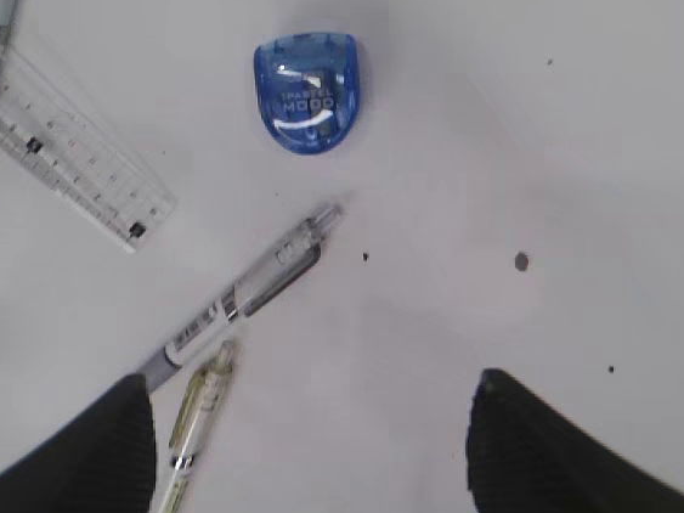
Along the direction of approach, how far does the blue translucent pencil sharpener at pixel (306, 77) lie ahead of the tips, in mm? Looks like 114 millimetres.
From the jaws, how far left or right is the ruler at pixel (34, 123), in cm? About 10.5 centimetres to the left, I think.
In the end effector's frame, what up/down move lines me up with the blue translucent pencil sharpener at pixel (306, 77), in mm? It's 47 millimetres up in the gripper's frame.
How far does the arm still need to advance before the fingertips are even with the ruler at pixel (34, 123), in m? Looks like 0.143 metres.
